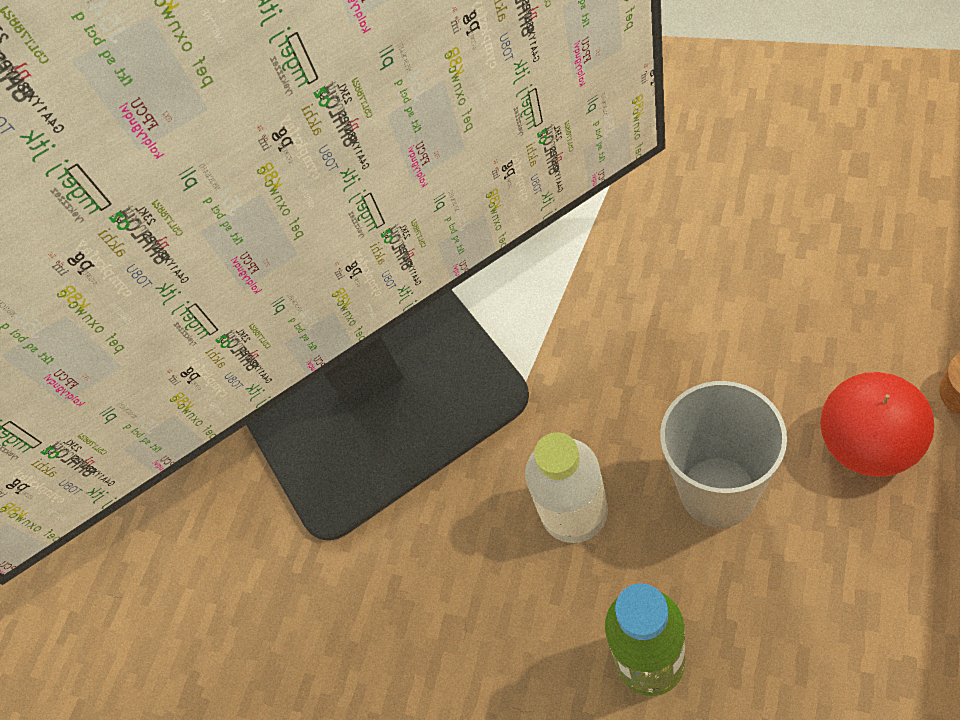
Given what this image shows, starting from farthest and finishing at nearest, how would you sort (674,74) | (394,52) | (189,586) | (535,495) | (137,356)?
1. (674,74)
2. (189,586)
3. (535,495)
4. (137,356)
5. (394,52)

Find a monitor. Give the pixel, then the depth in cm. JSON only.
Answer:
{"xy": [282, 233], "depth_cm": 59.0}

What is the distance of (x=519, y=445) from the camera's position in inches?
29.96

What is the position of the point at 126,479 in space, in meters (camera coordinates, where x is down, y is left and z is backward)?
(0.088, 0.260, -0.676)

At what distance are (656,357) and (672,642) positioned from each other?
28.2 cm

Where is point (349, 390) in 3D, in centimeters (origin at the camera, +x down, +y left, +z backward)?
(2.6, 10.9, -77.1)

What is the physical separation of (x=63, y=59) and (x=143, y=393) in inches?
9.90

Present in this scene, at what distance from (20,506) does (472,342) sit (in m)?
0.374

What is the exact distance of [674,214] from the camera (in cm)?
84.4

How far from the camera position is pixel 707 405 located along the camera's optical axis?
2.161 feet

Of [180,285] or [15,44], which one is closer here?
[15,44]

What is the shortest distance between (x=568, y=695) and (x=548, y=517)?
126 millimetres

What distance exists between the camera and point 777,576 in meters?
0.670

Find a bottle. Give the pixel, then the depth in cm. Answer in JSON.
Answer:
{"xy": [567, 488], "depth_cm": 63.6}

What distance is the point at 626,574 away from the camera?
2.269 feet

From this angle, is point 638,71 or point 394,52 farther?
point 638,71

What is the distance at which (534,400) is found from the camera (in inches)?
30.66

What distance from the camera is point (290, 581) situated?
741 mm

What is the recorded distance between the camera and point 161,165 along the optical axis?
0.505m
